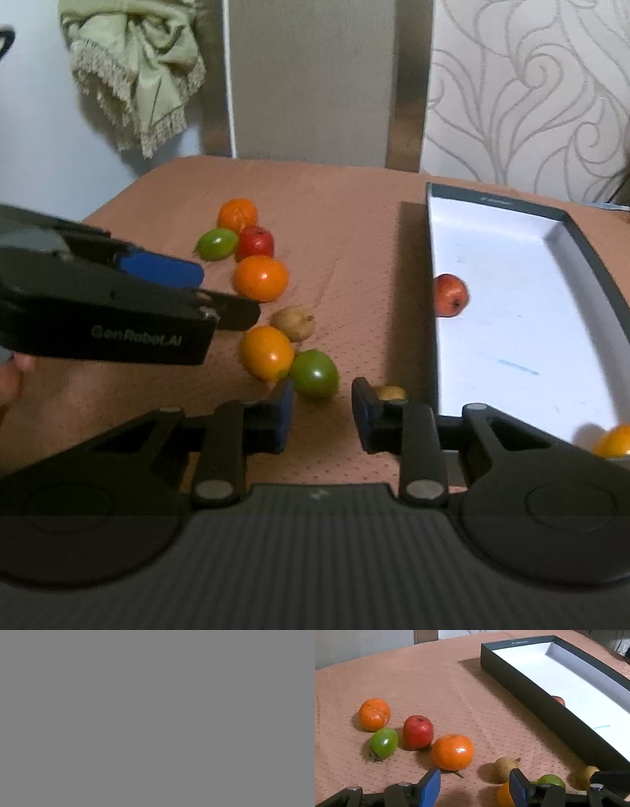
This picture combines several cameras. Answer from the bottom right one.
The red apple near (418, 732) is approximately 3.3 centimeters in width.
